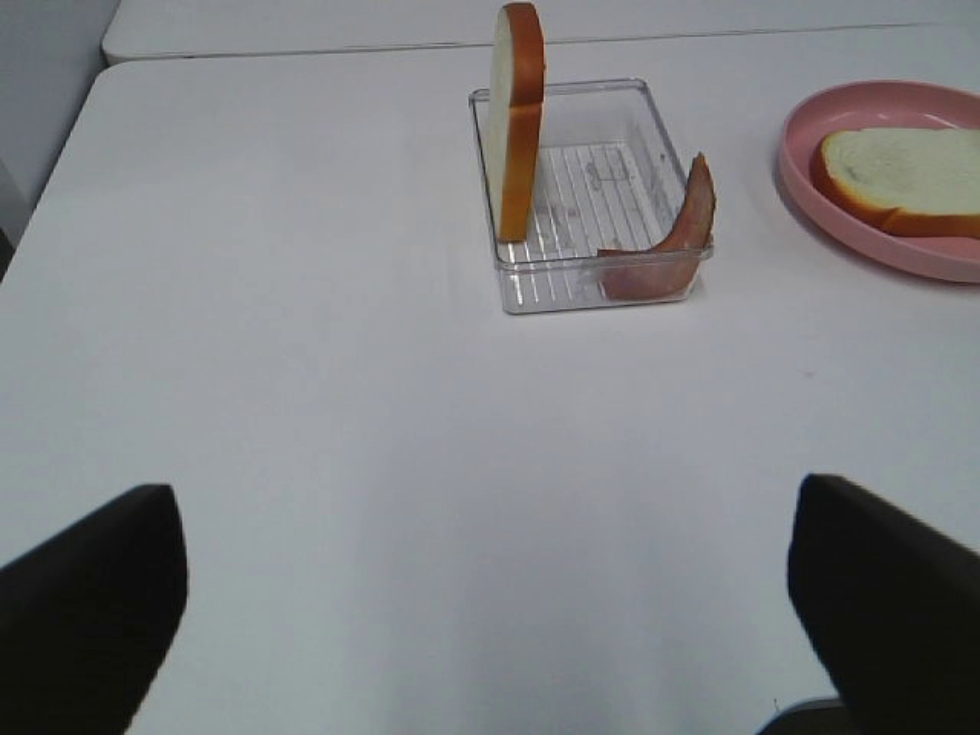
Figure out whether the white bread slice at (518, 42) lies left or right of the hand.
Right.

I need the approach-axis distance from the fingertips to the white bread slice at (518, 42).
Around 37.8 centimetres.

